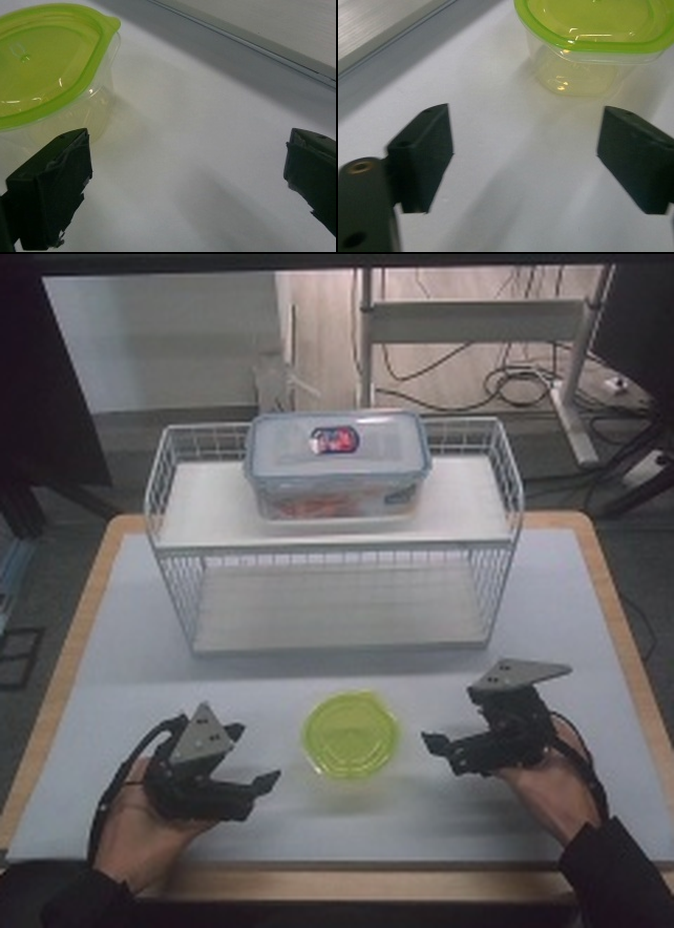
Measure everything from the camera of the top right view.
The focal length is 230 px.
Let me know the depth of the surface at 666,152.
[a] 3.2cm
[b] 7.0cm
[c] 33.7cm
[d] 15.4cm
[b] 7.0cm
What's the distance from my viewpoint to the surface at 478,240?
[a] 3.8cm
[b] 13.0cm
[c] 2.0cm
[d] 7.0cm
[b] 13.0cm
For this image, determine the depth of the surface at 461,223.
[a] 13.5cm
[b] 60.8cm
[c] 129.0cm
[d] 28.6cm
[a] 13.5cm
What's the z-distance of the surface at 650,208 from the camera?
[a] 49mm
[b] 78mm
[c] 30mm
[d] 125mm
[b] 78mm
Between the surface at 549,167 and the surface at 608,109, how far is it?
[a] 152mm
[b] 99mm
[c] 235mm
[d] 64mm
[d] 64mm
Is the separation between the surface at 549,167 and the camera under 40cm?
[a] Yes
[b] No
[a] Yes
